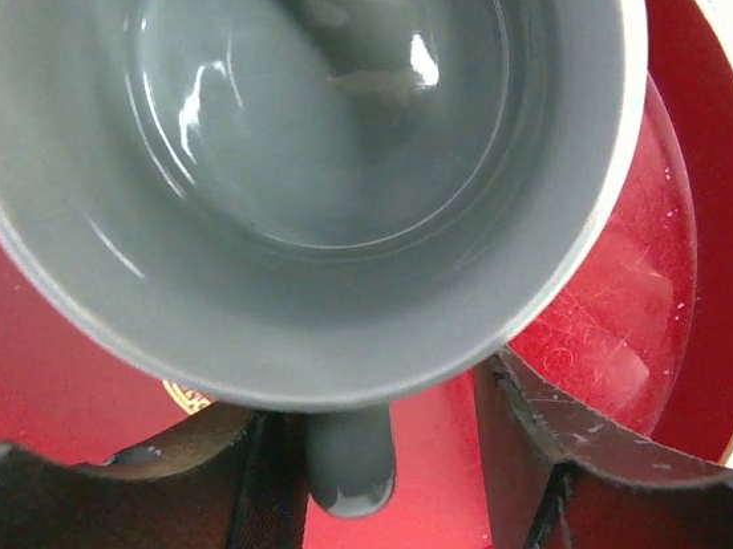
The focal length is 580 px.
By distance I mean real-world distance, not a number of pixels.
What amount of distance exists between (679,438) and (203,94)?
7.22 inches

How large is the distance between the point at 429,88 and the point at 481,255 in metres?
0.046

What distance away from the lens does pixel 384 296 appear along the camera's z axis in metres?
0.096

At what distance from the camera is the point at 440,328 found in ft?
0.269

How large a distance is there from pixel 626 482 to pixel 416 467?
0.536 feet

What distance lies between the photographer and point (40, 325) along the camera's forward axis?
184 millimetres

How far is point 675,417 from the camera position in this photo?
19.1cm

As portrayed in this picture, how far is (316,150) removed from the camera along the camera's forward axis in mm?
122

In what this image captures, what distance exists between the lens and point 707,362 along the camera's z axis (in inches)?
6.99

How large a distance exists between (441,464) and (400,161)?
0.129 m

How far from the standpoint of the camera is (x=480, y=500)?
0.215 m

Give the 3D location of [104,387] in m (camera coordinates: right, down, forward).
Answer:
(-0.086, 0.037, 0.192)

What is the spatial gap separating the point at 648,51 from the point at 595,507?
0.426 feet

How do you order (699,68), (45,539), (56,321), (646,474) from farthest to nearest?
(56,321) → (699,68) → (646,474) → (45,539)

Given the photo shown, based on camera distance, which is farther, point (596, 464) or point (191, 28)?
point (191, 28)

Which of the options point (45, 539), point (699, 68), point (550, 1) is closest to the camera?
point (45, 539)

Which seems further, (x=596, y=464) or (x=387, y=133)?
(x=387, y=133)

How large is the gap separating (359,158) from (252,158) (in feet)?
0.072

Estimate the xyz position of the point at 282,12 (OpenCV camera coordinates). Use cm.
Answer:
(-1.7, -5.2, 11.5)

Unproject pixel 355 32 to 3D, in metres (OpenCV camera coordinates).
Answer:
(-0.002, -0.049, 0.116)

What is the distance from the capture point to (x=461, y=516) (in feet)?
0.716

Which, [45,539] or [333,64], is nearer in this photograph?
[45,539]

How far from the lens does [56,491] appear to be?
0.125ft
